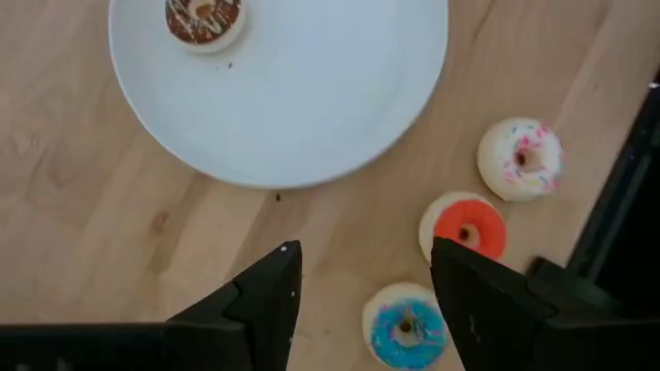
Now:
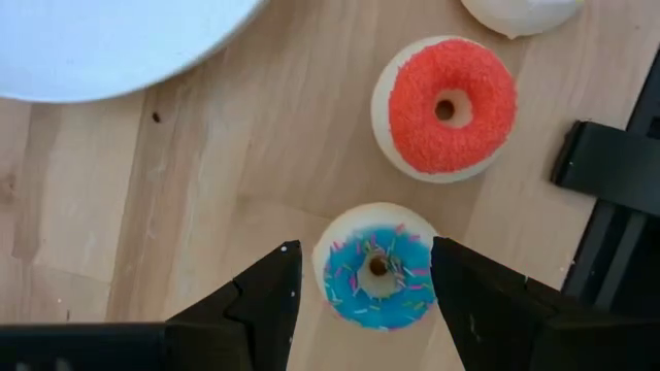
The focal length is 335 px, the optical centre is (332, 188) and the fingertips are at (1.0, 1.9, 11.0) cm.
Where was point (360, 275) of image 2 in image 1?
[395, 329]
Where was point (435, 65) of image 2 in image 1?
[463, 209]
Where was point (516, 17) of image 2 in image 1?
[509, 191]
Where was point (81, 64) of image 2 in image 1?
[247, 161]
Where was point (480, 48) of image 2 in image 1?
[488, 205]
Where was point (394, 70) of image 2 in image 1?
[440, 207]
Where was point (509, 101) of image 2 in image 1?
[503, 236]
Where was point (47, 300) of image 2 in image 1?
[160, 304]
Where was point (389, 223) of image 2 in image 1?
[423, 298]
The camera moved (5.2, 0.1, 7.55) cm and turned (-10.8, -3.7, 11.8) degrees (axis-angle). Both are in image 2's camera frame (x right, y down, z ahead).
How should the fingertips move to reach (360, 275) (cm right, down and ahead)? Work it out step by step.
Match in image 1: (395, 329)
Lens distortion: small
Corrected for the turn = (395, 329) rotated by (10.8, 3.7, -11.8) degrees = (434, 244)
Parallax in x = 434 - 360 = 74 px
Pixels from centre = 434 - 332 = 102 px
Depth = (focal length * move right - pixels from centre * move ahead) / parallax = (335 * 5.2 - 102 * 7.55) / 74 = (1742 - 770.1) / 74 = 971.9 / 74 = 13.1 cm
Right of the camera = (x - centre x) * depth / focal length = (360 - 332) * 13.1 / 335 = 1.1 cm
Down from the camera = (y - centre y) * depth / focal length = (275 - 188) * 13.1 / 335 = 3.4 cm
Offset = (right, down, depth) - fingertips = (1.1, 3.4, 13.1) - (1.0, 1.9, 11.0) = (0.1, 1.5, 2.1) cm
Between the fingers? no
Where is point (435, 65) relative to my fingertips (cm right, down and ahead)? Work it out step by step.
Match in image 1: (463, 209)
Lens distortion: small
Corrected for the turn = (463, 209) rotated by (10.8, 3.7, -11.8) degrees = (486, 115)
Parallax in x = 486 - 435 = 51 px
Pixels from centre = 486 - 332 = 154 px
Depth = (focal length * move right - pixels from centre * move ahead) / parallax = (335 * 5.2 - 154 * 7.55) / 51 = (1742 - 1162.7) / 51 = 579.3 / 51 = 11.4 cm
Right of the camera = (x - centre x) * depth / focal length = (435 - 332) * 11.4 / 335 = 3.5 cm
Down from the camera = (y - centre y) * depth / focal length = (65 - 188) * 11.4 / 335 = -4.2 cm
Offset = (right, down, depth) - fingertips = (3.5, -4.2, 11.4) - (1.0, 1.9, 11.0) = (2.5, -6.1, 0.4) cm
Between the fingers? no
